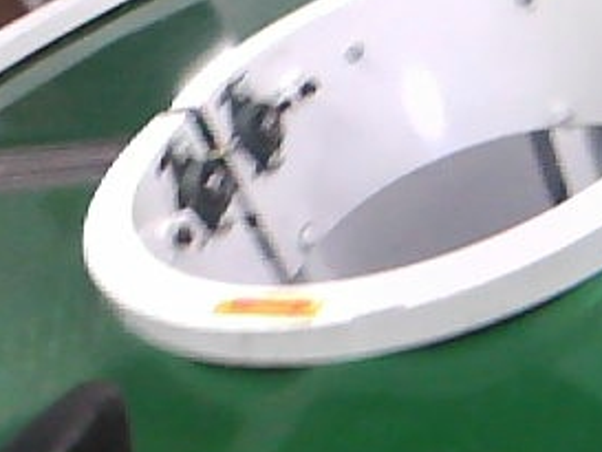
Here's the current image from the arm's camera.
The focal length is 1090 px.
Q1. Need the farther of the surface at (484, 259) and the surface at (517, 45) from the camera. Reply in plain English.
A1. Measured from the camera, the farther of the surface at (484, 259) and the surface at (517, 45) is the surface at (517, 45).

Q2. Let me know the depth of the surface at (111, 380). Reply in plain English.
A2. Seen from the camera, the surface at (111, 380) lies at a depth of 0.772 m.

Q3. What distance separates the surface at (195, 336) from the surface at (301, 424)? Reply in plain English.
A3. A string stretched from the surface at (195, 336) to the surface at (301, 424) would measure 0.113 m.

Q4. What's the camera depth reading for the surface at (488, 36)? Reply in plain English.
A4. The distance between the camera and the surface at (488, 36) comes out to 1.168 m.

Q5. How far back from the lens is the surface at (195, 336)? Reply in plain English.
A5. The surface at (195, 336) sits 0.739 m from the camera.

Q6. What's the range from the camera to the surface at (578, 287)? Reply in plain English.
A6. The range from the camera to the surface at (578, 287) is 0.665 m.

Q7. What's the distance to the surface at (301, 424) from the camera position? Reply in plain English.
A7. The z-distance from the camera to the surface at (301, 424) is 0.663 m.

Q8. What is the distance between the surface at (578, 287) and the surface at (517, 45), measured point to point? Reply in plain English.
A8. Measured in 3D, the distance from the surface at (578, 287) to the surface at (517, 45) is 0.553 m.

